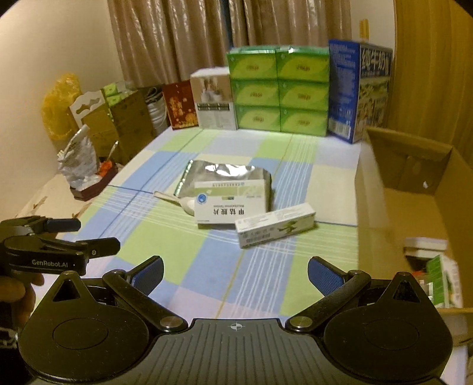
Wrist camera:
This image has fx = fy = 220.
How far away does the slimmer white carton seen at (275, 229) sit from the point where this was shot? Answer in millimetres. 335 mm
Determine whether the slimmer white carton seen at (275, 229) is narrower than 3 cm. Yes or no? no
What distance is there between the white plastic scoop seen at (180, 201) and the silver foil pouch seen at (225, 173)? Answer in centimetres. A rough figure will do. 10 cm
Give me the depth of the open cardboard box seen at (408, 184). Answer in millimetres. 360 mm
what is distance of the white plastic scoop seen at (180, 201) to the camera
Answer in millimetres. 423 mm
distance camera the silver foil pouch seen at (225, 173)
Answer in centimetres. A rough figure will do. 40 cm
